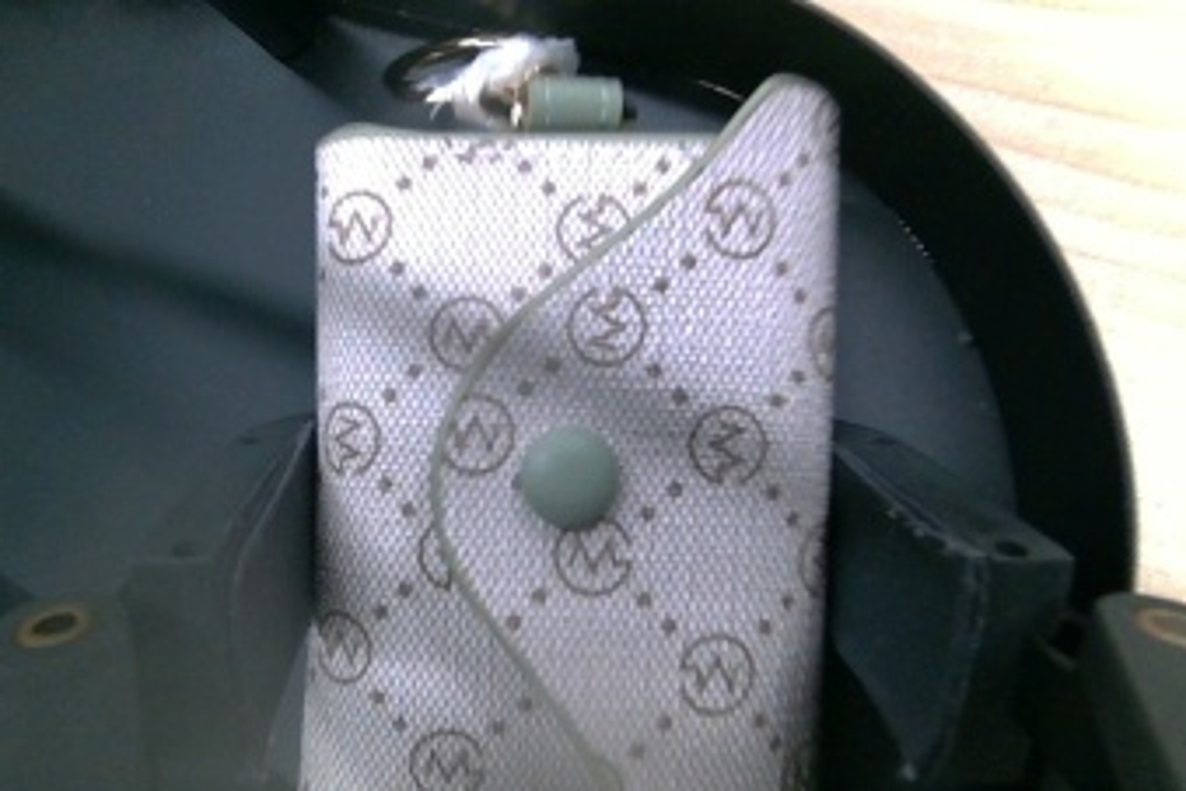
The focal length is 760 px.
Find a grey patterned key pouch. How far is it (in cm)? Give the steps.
Pixel: (579, 278)
Edges: (321, 451), (828, 467)
Span in pixels = sqrt((828 - 321)^2 + (467 - 451)^2) = 507 px
True span ≈ 5.0 cm
Depth = focal length * true span / span in pixels = 760 * 5.0 / 507 = 7.5 cm
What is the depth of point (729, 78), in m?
0.11
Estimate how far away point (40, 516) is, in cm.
15.4
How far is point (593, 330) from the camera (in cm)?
7.0
